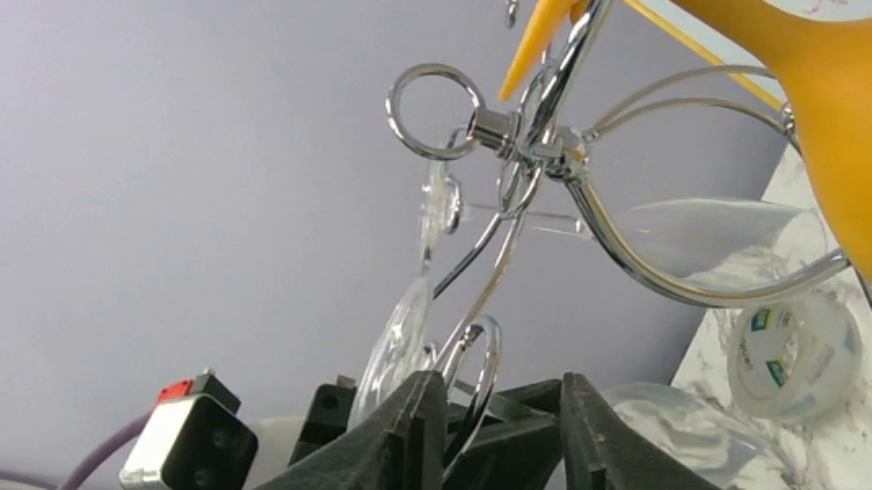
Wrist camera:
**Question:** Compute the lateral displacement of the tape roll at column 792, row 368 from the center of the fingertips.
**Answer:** right by 20.8 centimeters

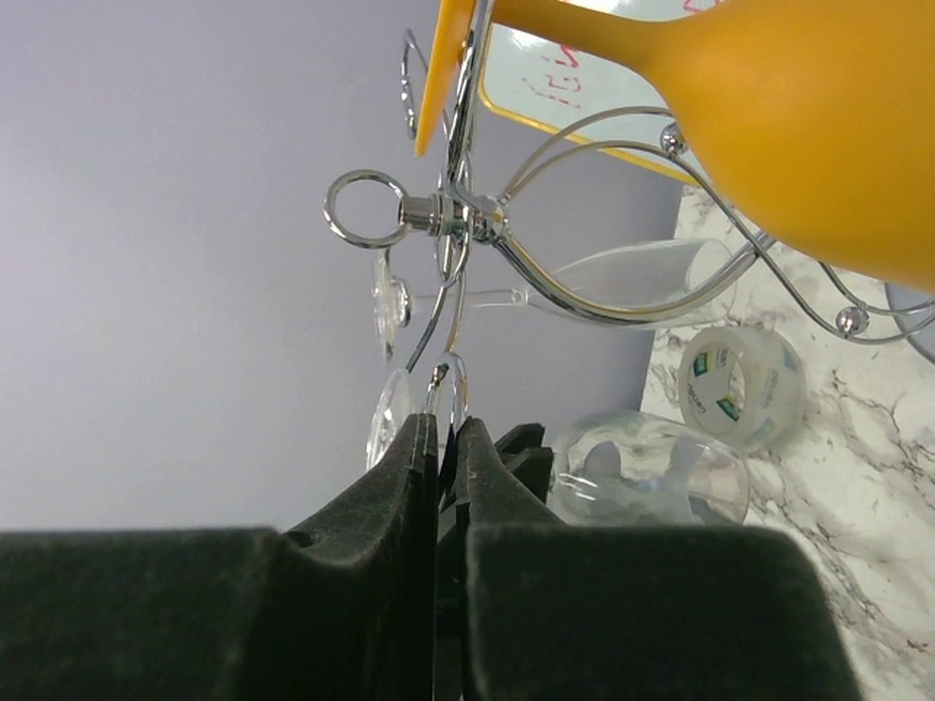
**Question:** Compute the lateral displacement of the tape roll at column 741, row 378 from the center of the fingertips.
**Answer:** right by 23.0 centimeters

